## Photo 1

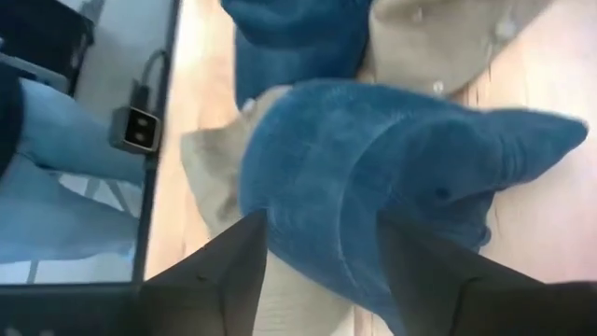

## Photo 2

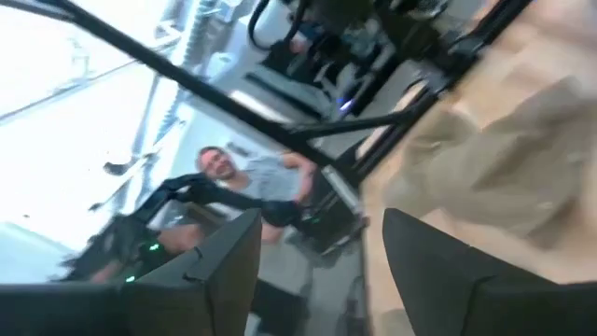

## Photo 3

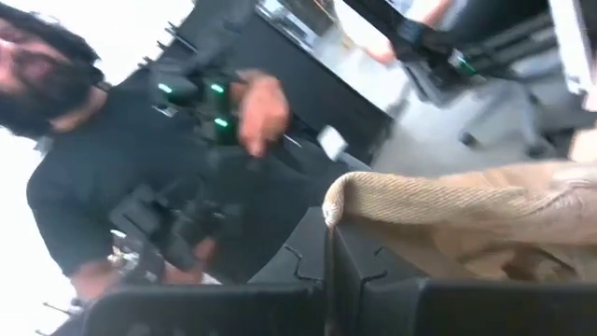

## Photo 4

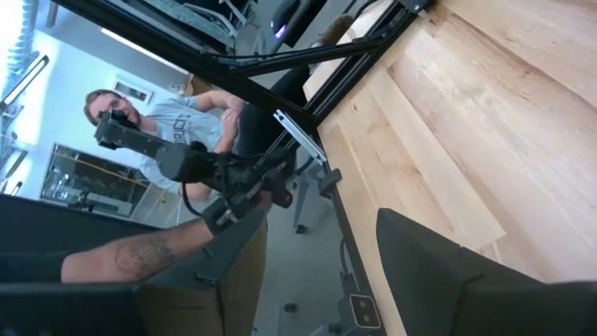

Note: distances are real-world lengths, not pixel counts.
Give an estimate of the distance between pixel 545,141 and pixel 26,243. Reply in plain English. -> Pixel 545,141 and pixel 26,243 sit about 2.275 m from each other.
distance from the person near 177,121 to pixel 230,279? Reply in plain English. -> Between the person near 177,121 and pixel 230,279, the distance is 1.634 m.
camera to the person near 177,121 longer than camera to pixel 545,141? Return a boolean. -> true
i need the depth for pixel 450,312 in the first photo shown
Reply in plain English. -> In camera coordinates, pixel 450,312 in the first photo shown has a depth of 0.065 m.
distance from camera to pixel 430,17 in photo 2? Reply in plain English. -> Pixel 430,17 in photo 2 appears at a camera distance of 0.647 m.
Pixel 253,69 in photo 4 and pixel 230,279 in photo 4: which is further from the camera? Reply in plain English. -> Of pixel 253,69 in photo 4 and pixel 230,279 in photo 4, the camera is farther from pixel 253,69 in photo 4.
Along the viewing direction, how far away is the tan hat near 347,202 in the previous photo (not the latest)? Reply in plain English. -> In camera coordinates, the tan hat near 347,202 in the previous photo (not the latest) has a depth of 0.097 m.
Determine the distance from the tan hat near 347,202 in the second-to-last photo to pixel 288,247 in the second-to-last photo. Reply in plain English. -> The tan hat near 347,202 in the second-to-last photo and pixel 288,247 in the second-to-last photo sit about 0.031 m from each other.
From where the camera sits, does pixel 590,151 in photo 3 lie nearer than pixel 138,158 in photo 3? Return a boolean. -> true
